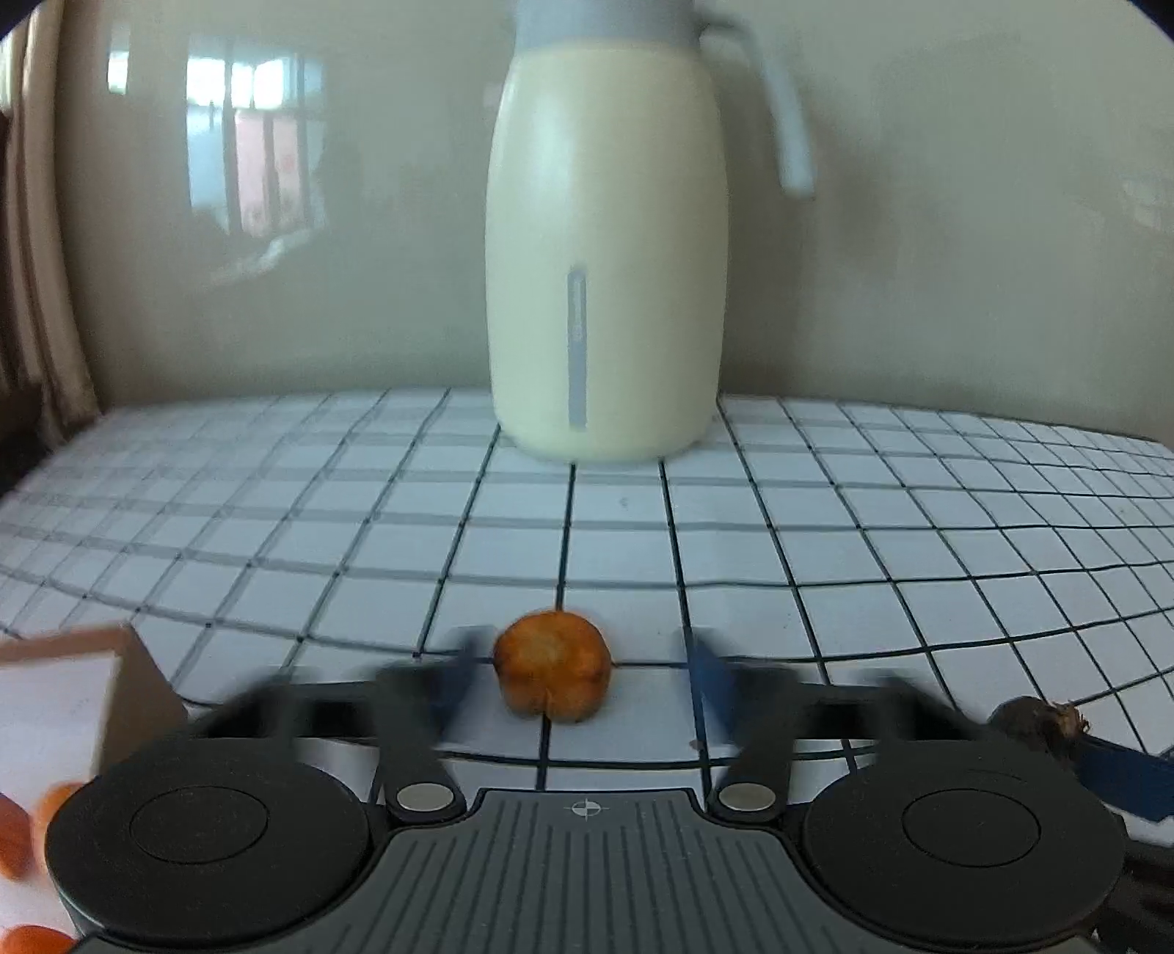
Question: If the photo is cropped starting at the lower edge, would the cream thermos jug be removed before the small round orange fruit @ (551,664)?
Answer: no

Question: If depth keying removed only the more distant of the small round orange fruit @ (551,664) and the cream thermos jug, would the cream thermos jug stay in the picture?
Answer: no

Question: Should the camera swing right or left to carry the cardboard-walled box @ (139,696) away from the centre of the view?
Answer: right

